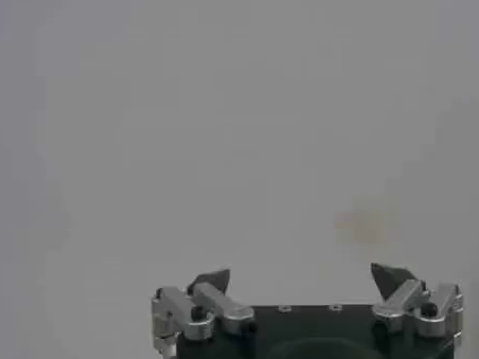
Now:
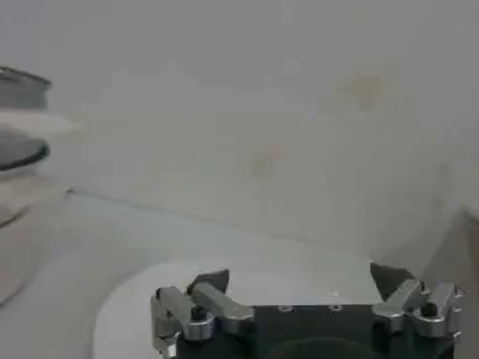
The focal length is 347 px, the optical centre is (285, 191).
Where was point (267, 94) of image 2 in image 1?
[254, 251]
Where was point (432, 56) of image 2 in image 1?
[425, 173]
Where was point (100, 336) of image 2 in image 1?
out of view
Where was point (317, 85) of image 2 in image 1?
[306, 230]
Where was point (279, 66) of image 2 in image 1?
[261, 219]
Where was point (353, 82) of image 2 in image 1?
[345, 218]
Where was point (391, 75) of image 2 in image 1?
[385, 203]
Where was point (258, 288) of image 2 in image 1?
out of view
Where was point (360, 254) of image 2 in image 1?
out of view
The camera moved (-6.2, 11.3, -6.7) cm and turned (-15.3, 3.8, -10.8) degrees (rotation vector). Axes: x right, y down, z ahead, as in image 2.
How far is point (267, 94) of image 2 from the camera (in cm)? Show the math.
Match in image 1: (254, 251)
Lens distortion: small
Corrected for the turn = (254, 251) rotated by (15.3, -3.8, 10.8) degrees = (229, 149)
Shift in y = 149 - 94 = 55 px
Pixels from centre = 149 - 191 = -42 px
Depth = (focal length * move down - pixels from centre * move ahead) / shift = (347 * 11.3 - (-42) * (-6.7)) / 55 = (3921.1 - 281.4) / 55 = 3639.7 / 55 = 66.2 cm
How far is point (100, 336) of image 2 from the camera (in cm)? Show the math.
Match in image 1: out of view, so can't triangulate
Depth by eye ~ 31.2 cm
